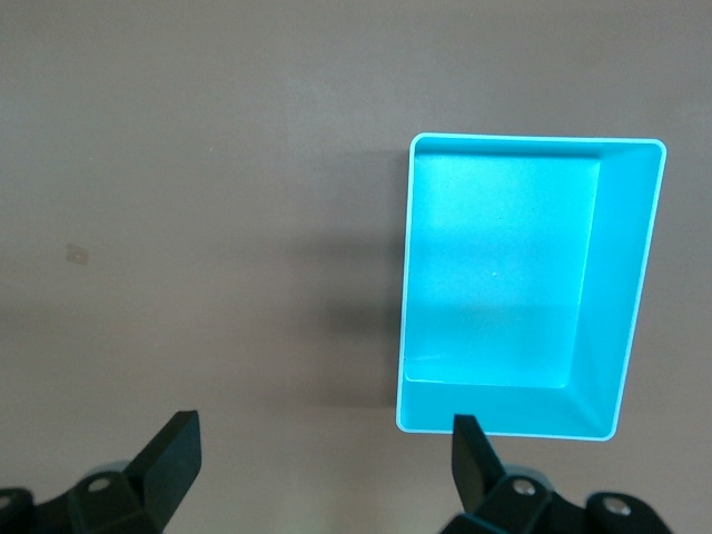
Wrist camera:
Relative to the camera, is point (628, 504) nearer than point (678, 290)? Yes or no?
yes

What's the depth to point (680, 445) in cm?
57.7 centimeters

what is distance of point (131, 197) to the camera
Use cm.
53.9 centimeters

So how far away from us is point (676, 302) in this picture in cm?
53.6 centimeters

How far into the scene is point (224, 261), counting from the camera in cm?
55.2 centimeters

